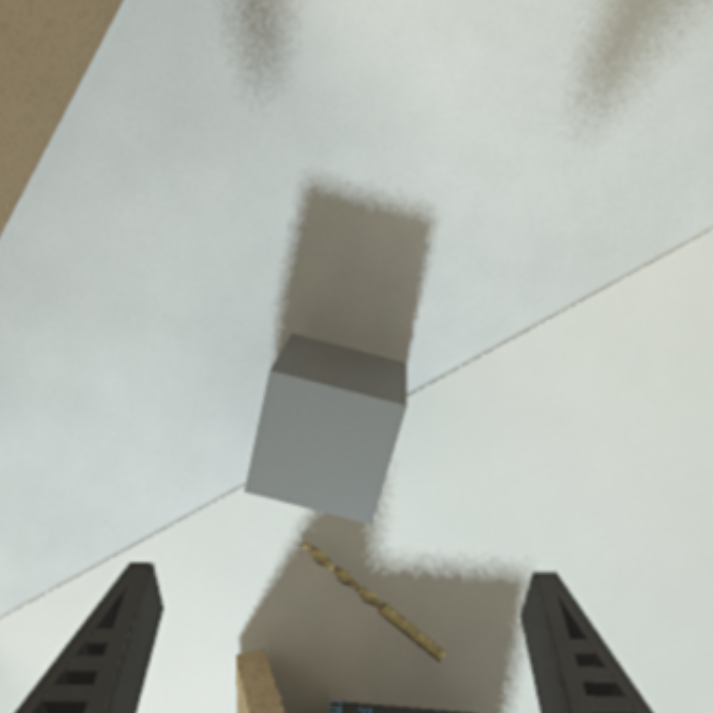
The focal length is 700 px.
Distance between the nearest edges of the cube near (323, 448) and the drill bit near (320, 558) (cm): 3
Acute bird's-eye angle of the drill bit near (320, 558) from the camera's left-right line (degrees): 43
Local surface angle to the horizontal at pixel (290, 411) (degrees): 0
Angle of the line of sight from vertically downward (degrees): 17
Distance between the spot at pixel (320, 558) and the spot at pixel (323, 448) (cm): 6
